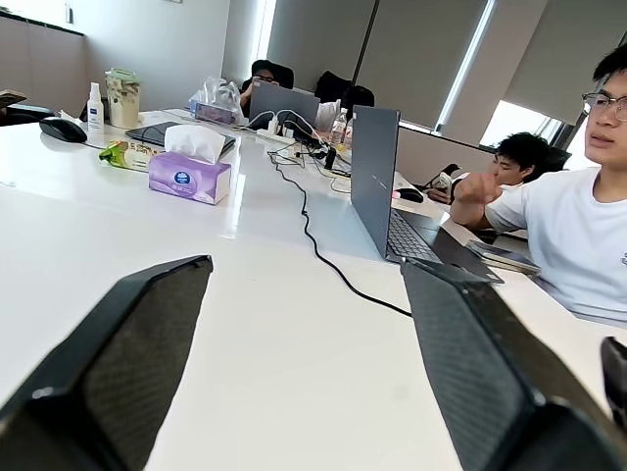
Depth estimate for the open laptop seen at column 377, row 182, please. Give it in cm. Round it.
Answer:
53 centimetres
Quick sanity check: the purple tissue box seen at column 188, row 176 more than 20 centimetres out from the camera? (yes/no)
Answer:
yes
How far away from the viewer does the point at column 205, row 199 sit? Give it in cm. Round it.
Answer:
54 centimetres
